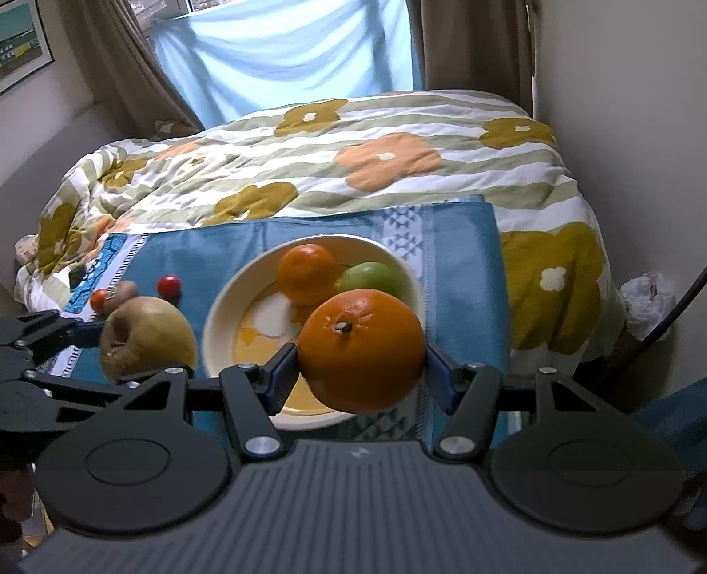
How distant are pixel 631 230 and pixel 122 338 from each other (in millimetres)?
980

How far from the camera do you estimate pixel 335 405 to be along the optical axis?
0.128 metres

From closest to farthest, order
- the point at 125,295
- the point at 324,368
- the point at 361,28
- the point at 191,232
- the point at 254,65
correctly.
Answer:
the point at 324,368, the point at 125,295, the point at 191,232, the point at 361,28, the point at 254,65

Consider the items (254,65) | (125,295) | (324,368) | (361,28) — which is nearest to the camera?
(324,368)

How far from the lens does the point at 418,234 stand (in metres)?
0.364

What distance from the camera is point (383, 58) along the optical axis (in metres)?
1.280

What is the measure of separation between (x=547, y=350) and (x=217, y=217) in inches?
33.07

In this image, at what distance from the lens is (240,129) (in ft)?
3.951

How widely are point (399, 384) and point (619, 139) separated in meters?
0.917

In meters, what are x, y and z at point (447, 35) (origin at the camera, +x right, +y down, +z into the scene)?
(0.380, -1.008, 1.007)

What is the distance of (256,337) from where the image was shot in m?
0.310

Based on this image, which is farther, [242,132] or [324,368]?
[242,132]

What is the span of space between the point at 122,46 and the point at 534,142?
6.315ft

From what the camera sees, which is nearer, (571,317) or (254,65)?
(571,317)

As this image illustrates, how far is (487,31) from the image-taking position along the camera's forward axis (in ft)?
3.163

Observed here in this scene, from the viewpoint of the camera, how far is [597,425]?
0.176 feet

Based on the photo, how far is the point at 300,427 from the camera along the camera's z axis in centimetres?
21.8

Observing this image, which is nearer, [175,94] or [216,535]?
[216,535]

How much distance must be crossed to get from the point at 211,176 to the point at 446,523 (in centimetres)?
116.2

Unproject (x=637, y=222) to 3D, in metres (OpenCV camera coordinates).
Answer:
(0.707, -0.149, 0.583)

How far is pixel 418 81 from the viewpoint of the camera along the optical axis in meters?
1.295

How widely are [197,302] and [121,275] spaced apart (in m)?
0.205

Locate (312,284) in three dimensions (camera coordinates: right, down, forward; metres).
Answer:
(-0.036, -0.002, 0.296)
